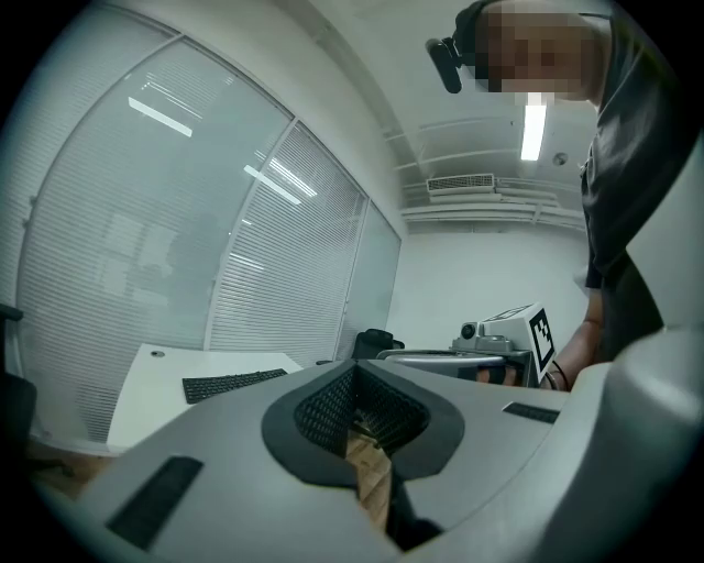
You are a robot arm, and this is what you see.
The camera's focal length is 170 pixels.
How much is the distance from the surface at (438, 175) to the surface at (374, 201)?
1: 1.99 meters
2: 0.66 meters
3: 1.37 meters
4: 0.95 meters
3: 1.37 meters
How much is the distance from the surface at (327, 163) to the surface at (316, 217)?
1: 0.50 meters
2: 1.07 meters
1: 0.50 meters
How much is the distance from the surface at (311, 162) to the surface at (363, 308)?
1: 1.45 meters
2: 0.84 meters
1: 1.45 meters
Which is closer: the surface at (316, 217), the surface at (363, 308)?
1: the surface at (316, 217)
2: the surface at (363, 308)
1: the surface at (316, 217)
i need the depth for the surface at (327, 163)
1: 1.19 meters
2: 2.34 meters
1: 1.19 meters
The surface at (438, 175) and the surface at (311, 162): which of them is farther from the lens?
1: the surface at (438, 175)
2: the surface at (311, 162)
1: the surface at (438, 175)
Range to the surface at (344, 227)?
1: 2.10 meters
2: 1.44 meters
2: 1.44 meters
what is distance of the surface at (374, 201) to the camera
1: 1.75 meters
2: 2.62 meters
1: 1.75 meters
